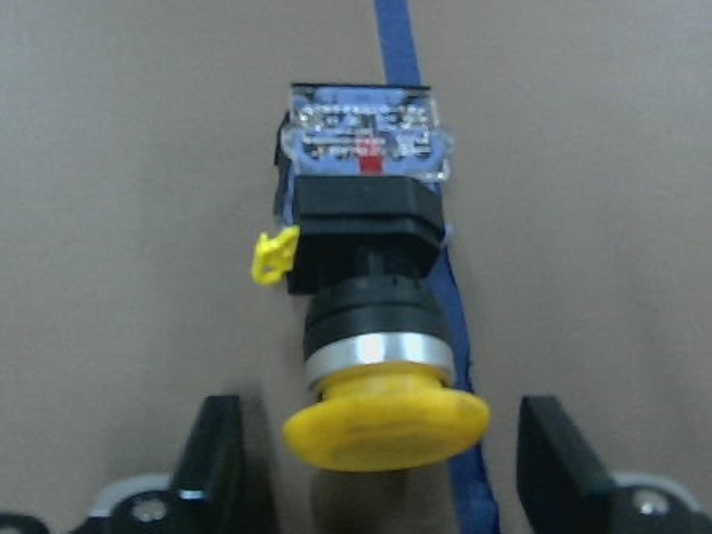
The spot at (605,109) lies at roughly 21.4 cm from the camera.
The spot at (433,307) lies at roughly 14.7 cm from the camera.
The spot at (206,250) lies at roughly 17.3 cm from the camera.
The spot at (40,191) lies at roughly 17.1 cm from the camera.
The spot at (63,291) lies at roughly 16.2 cm from the camera.
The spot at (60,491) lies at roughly 14.5 cm from the camera.
